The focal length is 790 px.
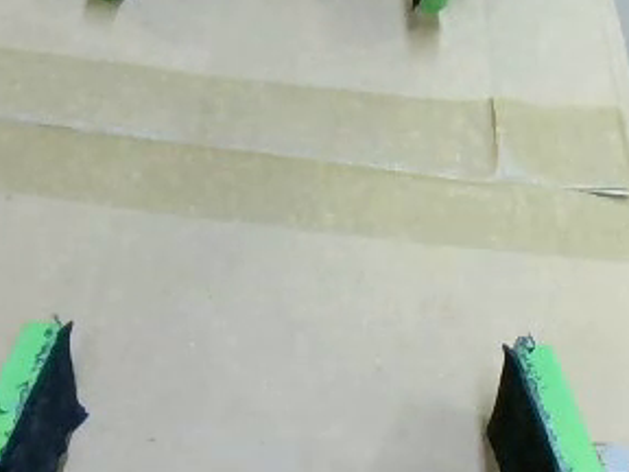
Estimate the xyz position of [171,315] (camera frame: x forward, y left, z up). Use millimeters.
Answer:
(161, 29, -17)

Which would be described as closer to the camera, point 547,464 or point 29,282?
point 547,464

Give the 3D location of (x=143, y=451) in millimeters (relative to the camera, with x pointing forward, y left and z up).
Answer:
(143, 31, -41)

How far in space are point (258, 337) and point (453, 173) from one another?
0.209 feet

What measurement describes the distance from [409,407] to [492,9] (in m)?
0.127

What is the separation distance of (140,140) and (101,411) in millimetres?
67

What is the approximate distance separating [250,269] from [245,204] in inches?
0.66

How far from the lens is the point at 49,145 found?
0.176 m

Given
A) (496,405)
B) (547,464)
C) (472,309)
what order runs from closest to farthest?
1. (547,464)
2. (496,405)
3. (472,309)

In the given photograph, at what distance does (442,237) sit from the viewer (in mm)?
180

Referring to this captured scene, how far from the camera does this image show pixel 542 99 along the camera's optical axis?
207mm

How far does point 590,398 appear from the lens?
0.532ft

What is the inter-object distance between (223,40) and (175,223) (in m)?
0.057

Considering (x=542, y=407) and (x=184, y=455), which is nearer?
(x=542, y=407)

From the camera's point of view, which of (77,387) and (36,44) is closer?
(77,387)

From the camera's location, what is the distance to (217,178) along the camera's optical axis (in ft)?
0.591

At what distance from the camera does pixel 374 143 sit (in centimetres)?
19.2

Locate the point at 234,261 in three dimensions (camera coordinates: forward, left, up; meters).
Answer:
(0.170, 0.017, -0.005)

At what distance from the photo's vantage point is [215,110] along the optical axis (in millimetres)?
189

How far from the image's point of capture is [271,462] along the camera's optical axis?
0.146 metres

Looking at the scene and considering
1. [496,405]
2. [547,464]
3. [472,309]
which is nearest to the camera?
[547,464]

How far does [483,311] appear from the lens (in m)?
0.171

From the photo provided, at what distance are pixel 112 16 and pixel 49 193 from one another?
6.0cm
